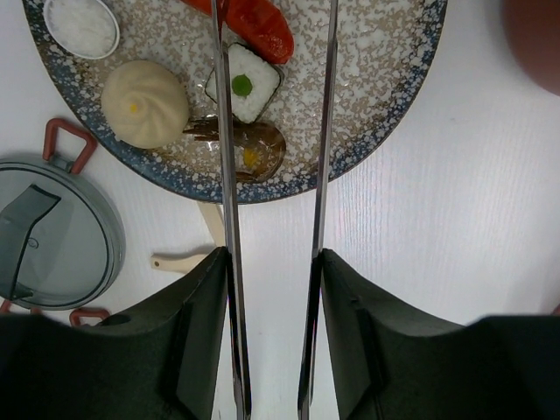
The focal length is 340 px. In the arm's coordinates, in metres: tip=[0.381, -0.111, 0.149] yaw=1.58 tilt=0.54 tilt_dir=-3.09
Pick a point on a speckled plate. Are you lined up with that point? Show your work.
Speckled plate: pixel (388, 37)
Spot straight below the gripper: (283, 188)
Gap right in the image ≈ 0.071 m
Gap up in the image ≈ 0.107 m
Image right, in the arm's axes = (cos(yaw), sin(yaw)) = (cos(1.58), sin(1.58)) = (-0.009, 1.000)
Image up, in the arm's axes = (-sin(yaw), cos(yaw)) = (-1.000, -0.009)
Move = gap right × image right + gap up × image up = 0.071 × (-0.009, 1.000) + 0.107 × (-1.000, -0.009) = (-0.108, 0.070) m
New position = tip + move = (0.381, -0.111) + (-0.108, 0.070) = (0.273, -0.041) m
Length of the move = √((-0.108)² + 0.070²) = 0.129 m
Lined up (within 0.02 m)? 0.129 ≥ 0.02, so no
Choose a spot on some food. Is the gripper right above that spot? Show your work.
Food: pixel (144, 105)
Spot straight below the gripper: (283, 188)
Gap right in the image ≈ -0.090 m
Gap up in the image ≈ 0.061 m
Image right, in the arm's axes = (cos(yaw), sin(yaw)) = (cos(1.58), sin(1.58)) = (-0.009, 1.000)
Image up, in the arm's axes = (-sin(yaw), cos(yaw)) = (-1.000, -0.009)
Move = gap right × image right + gap up × image up = -0.090 × (-0.009, 1.000) + 0.061 × (-1.000, -0.009) = (-0.060, -0.091) m
New position = tip + move = (0.381, -0.111) + (-0.060, -0.091) = (0.321, -0.202) m
Length of the move = √((-0.060)² + (-0.091)²) = 0.109 m
Lined up (within 0.02 m)? 0.109 ≥ 0.02, so no
